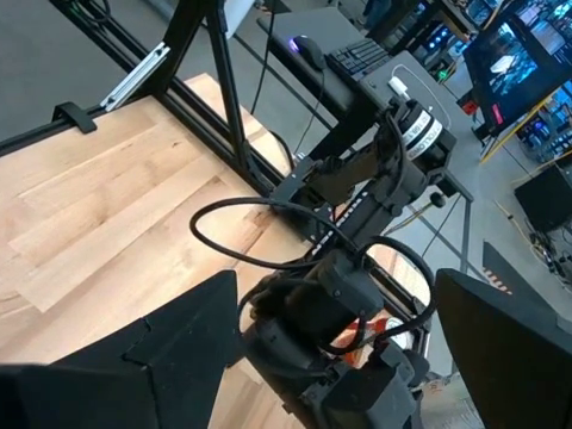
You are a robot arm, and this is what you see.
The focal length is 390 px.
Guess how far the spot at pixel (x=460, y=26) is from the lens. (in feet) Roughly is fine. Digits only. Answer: 11
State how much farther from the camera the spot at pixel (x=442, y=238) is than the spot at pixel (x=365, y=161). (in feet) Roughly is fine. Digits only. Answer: 8
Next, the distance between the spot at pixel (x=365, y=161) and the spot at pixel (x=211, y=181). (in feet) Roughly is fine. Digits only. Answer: 1
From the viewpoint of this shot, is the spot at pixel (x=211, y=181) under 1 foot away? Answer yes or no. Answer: no
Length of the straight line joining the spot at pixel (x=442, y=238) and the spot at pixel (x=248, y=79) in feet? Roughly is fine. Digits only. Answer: 6
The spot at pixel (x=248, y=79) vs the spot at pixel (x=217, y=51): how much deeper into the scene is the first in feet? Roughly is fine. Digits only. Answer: 6
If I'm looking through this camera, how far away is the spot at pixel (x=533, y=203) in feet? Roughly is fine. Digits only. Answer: 14
